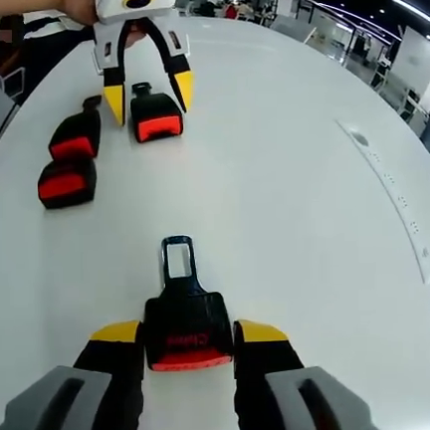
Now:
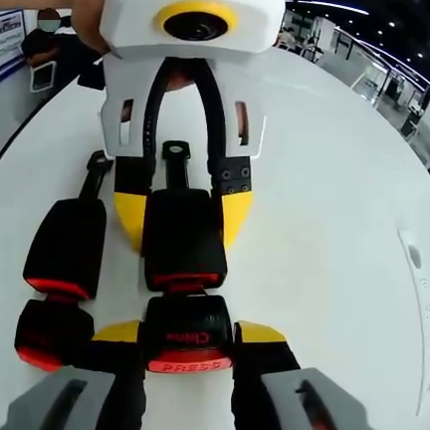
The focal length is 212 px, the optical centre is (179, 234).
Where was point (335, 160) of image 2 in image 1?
[269, 82]
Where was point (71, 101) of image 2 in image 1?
[56, 81]
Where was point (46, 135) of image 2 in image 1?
[43, 103]
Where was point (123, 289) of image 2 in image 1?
[115, 151]
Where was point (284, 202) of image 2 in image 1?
[221, 102]
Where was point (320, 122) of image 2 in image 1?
[258, 63]
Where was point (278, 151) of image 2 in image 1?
[217, 80]
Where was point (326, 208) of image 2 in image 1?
[258, 104]
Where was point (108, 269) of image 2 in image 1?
[104, 145]
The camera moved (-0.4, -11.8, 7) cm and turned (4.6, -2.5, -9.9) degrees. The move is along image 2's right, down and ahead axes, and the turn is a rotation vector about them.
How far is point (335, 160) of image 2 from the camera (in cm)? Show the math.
Match in image 1: (269, 82)
Lens distortion: too large to triangulate
Estimated depth ≈ 23.6 cm
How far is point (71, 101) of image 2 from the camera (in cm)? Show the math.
Match in image 1: (56, 81)
Lens distortion: too large to triangulate
Estimated depth ≈ 30.0 cm
